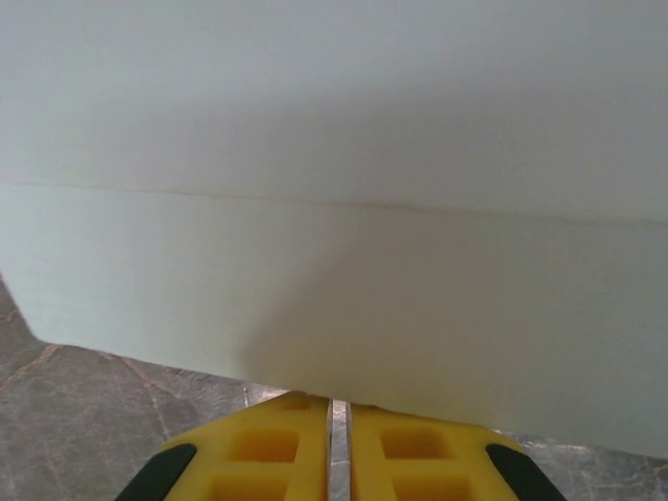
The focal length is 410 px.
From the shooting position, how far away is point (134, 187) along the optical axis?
0.073 meters

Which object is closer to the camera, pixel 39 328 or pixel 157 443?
pixel 39 328

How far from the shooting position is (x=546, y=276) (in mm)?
62

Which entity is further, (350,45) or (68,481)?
(68,481)

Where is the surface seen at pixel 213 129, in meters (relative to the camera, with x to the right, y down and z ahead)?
(-0.020, -0.019, 0.066)

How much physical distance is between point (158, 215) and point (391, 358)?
0.051 m

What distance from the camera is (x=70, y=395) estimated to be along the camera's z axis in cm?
12.9

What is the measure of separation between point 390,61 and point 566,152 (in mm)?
28

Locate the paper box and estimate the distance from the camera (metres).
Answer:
[334,209], 0.068 metres

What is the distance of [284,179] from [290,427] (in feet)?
0.138

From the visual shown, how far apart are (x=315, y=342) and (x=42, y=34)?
0.230 feet

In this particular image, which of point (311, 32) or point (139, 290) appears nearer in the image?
point (311, 32)

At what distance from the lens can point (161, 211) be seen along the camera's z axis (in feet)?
0.241

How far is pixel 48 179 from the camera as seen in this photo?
0.076m

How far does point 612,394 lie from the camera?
67 mm

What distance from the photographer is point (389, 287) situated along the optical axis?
71 millimetres

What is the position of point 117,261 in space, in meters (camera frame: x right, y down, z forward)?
(-0.044, 0.003, 0.080)

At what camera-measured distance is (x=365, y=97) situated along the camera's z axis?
6.2 centimetres
